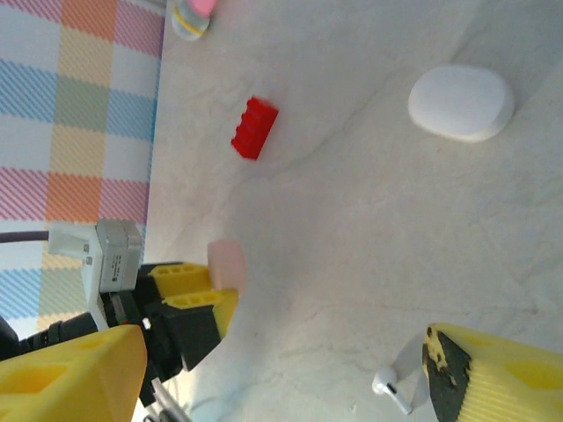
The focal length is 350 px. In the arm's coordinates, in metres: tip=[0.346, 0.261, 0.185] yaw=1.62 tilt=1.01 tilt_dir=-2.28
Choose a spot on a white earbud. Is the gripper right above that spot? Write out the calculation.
White earbud: pixel (383, 382)
Going straight down, the gripper lands at: (500, 300)
Offset right in the picture ≈ -0.075 m
Offset up in the picture ≈ -0.060 m
Picture right, in the arm's axes = (cos(yaw), sin(yaw)) = (cos(1.62), sin(1.62)) = (-0.049, 0.999)
Picture up, in the arm's axes = (-sin(yaw), cos(yaw)) = (-0.999, -0.049)
Move = offset right · picture right + offset up · picture up = -0.075 · (-0.049, 0.999) + (-0.060) · (-0.999, -0.049) = (0.064, -0.072) m
Goal = tip + move = (0.346, 0.261) + (0.064, -0.072) = (0.410, 0.189) m
Length of the move = √(0.064² + (-0.072)²) = 0.096 m
Lined up (within 0.02 m)? 0.096 ≥ 0.02, so no
